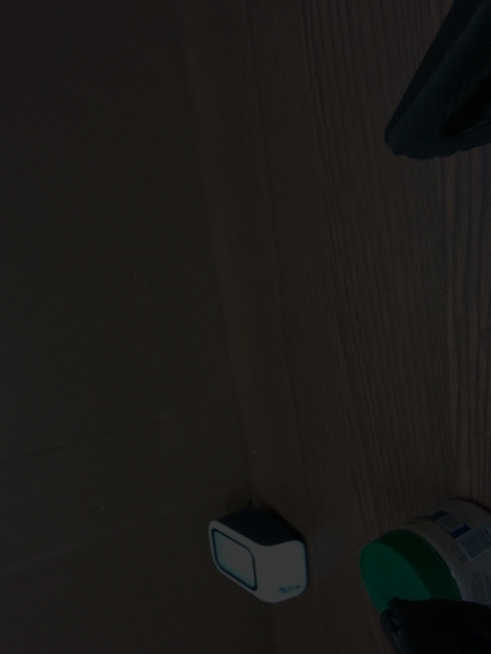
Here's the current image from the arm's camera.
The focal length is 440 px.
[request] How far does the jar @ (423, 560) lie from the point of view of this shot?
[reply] About 25.8 cm.
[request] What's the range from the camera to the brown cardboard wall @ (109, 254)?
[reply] Its depth is about 57.0 cm.
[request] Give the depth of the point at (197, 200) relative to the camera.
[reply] The depth is 61.9 cm.
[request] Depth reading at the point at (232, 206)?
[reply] 55.5 cm from the camera.
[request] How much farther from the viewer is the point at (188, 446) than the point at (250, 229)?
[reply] 10.3 cm, approximately.
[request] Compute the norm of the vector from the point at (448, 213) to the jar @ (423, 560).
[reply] approx 21.9 cm
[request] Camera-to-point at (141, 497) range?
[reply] It's 60.2 cm away.
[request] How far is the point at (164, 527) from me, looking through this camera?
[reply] Estimated at 62.0 cm.
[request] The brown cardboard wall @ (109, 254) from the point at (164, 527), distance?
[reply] Roughly 39.2 cm in a straight line.
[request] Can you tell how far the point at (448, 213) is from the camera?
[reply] 29.2 cm, roughly.
